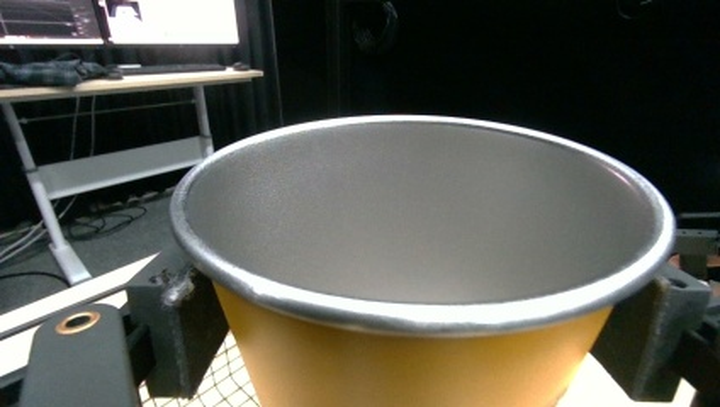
**Question:** Tell me if pixel x=675, y=346 is beyond 1 inch from the camera.
**Answer:** yes

**Question:** What's the depth to pixel x=646, y=19? (Unit: inches)
**Answer:** 38.5 inches

**Question:** How far into the scene is pixel x=208, y=316, counting from the camera? (Unit: inches)
**Answer:** 3.0 inches

**Question:** Looking at this photo, what's the depth of pixel x=579, y=131? (Unit: inches)
**Answer:** 44.9 inches

**Question:** Camera distance of pixel x=396, y=85? (Unit: inches)
**Answer:** 61.2 inches

**Question:** Estimate how far from the lens pixel x=401, y=77 is. (Unit: inches)
**Answer:** 60.0 inches

**Question:** Any idea how far pixel x=675, y=346 is from pixel x=104, y=209? (Unit: inches)
**Answer:** 98.7 inches

**Question:** Depth to pixel x=104, y=209, please. (Unit: inches)
**Answer:** 81.6 inches

